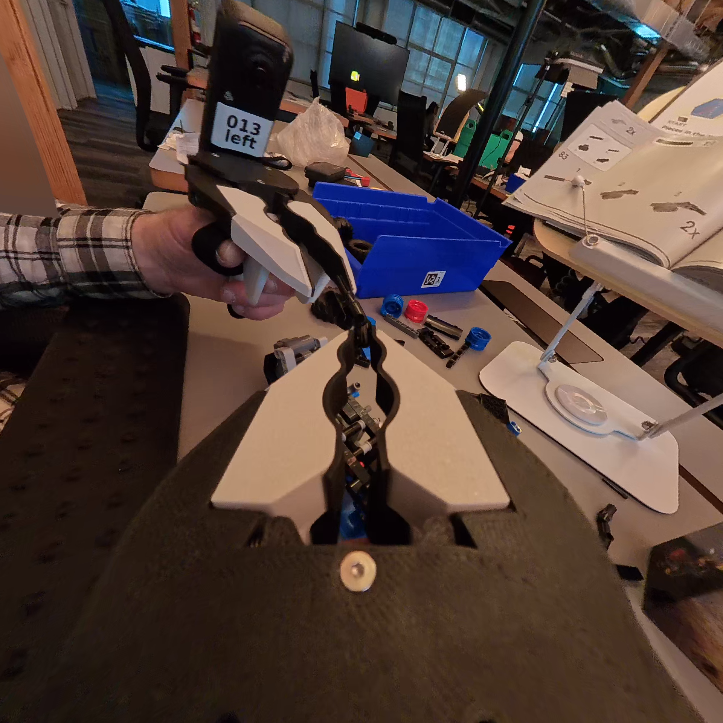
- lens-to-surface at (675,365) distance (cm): 109.9
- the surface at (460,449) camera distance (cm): 7.5
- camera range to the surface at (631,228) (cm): 27.3
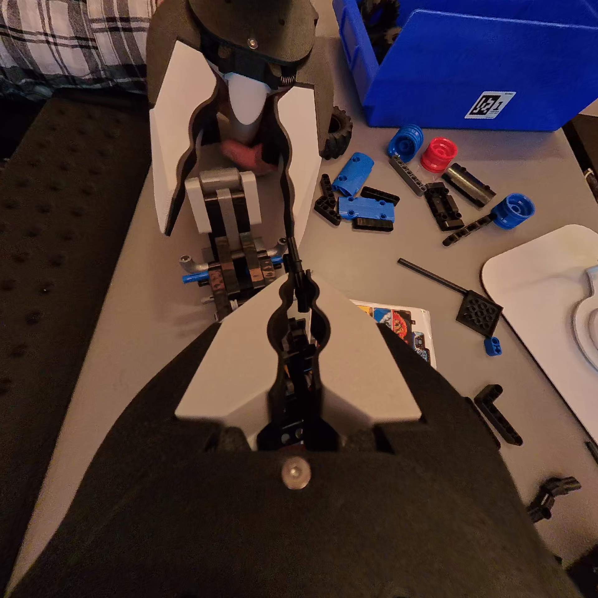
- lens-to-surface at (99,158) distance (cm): 21.7
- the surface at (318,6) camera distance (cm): 38.0
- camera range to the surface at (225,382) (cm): 7.2
